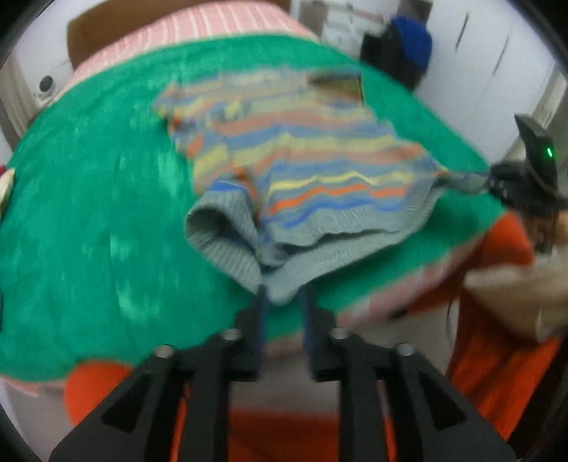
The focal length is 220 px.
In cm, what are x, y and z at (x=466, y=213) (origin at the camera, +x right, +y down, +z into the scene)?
(33.3, -4.0, 29.0)

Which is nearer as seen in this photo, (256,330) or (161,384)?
(161,384)

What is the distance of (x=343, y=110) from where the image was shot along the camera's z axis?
0.356m

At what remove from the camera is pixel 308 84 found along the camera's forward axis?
0.410 m

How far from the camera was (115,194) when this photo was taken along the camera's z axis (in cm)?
22.0

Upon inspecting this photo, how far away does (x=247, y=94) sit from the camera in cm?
36.1

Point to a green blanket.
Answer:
(88, 213)

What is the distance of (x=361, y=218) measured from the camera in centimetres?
19.3

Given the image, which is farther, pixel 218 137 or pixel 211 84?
pixel 211 84

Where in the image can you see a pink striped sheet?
[199, 28]

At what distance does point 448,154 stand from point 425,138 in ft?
0.220

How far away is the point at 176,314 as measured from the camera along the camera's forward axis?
0.176m

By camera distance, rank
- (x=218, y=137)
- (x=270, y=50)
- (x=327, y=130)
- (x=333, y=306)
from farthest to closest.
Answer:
(x=270, y=50), (x=327, y=130), (x=218, y=137), (x=333, y=306)

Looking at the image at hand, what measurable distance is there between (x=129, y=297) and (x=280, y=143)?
0.841 ft

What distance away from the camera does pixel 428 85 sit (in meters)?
1.449

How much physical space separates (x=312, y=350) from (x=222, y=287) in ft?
0.457

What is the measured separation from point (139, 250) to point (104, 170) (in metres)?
0.169

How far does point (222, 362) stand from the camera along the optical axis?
63 millimetres

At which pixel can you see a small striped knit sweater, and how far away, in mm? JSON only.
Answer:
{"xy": [312, 170], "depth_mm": 240}

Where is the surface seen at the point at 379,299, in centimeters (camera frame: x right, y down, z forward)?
(9.9, 6.4, 20.1)
